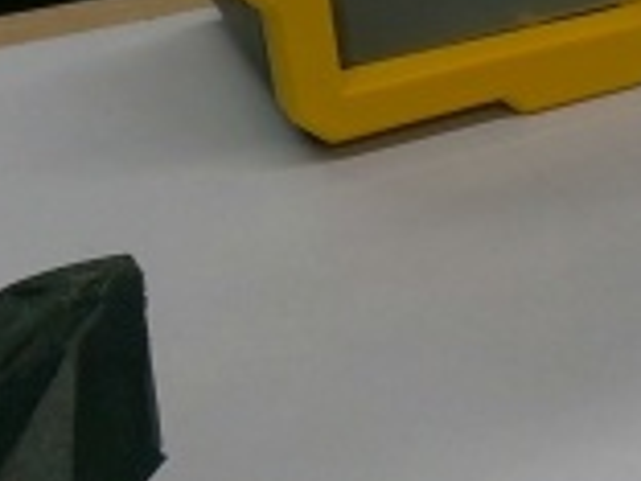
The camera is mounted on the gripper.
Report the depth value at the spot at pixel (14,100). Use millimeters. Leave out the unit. 359
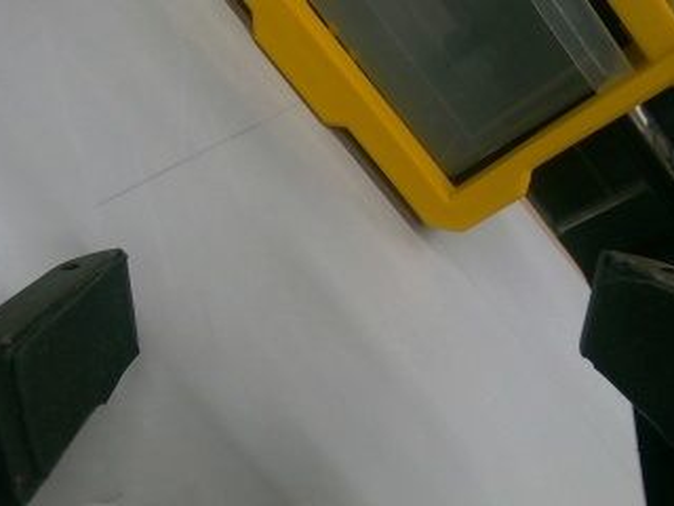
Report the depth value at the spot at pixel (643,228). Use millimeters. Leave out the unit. 1362
